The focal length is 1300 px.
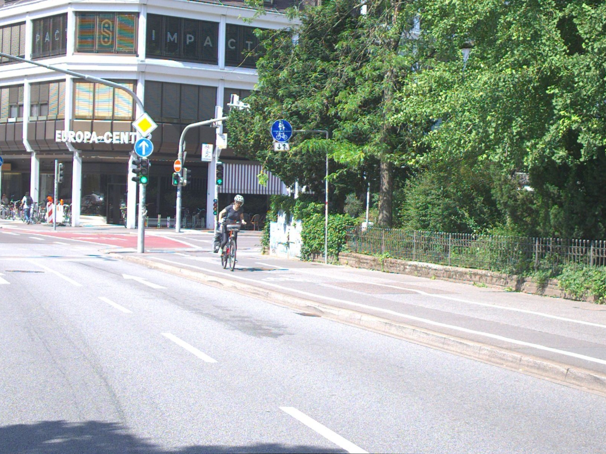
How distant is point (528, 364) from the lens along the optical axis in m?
13.3

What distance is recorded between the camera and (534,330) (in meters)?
16.4

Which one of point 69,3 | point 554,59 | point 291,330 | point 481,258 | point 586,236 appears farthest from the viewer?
point 69,3

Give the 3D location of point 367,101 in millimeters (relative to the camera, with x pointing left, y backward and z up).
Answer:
(-1528, -30837, 2977)

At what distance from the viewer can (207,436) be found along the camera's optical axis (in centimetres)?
874

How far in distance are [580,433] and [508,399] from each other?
1.55 meters

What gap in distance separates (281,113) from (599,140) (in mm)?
17756

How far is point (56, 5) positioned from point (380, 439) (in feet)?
195

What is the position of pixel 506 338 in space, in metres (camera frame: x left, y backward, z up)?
(-2.37, -15.13, -1.29)

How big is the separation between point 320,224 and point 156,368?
23817mm

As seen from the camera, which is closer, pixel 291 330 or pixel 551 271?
pixel 291 330

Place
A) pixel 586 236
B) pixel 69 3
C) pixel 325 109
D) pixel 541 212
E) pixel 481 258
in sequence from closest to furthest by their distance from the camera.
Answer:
pixel 586 236, pixel 541 212, pixel 481 258, pixel 325 109, pixel 69 3

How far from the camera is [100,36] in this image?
63.8 metres

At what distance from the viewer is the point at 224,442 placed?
8.51 metres

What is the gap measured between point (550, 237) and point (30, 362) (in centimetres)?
1359

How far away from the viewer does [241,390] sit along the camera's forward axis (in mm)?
11046

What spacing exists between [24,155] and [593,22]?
5426 cm

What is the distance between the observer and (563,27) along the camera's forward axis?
794 inches

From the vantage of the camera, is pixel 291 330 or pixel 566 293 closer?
pixel 291 330

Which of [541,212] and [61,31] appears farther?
[61,31]

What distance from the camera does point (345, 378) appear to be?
1210 cm

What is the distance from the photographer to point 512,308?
781 inches

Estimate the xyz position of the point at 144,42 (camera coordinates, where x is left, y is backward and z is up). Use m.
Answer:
(7.76, -63.48, 8.99)
